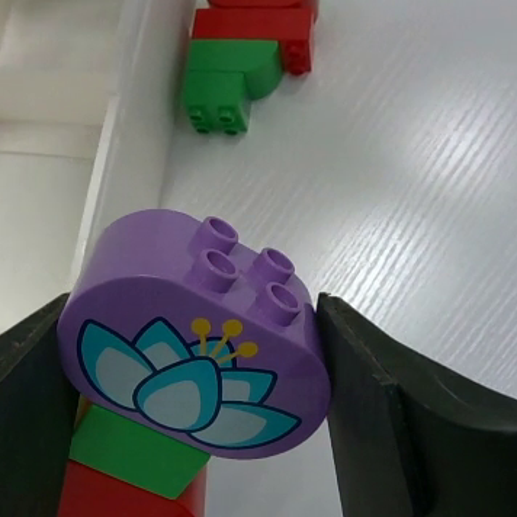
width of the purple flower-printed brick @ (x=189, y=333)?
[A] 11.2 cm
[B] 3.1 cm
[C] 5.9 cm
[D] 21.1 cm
[C] 5.9 cm

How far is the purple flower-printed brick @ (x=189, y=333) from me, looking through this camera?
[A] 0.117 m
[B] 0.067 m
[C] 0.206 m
[A] 0.117 m

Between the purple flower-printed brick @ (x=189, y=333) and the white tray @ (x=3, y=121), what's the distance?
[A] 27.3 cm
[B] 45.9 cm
[A] 27.3 cm

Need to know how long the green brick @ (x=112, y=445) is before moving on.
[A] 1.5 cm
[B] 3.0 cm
[B] 3.0 cm

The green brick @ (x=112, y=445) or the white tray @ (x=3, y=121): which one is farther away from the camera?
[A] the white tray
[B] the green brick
[A] the white tray

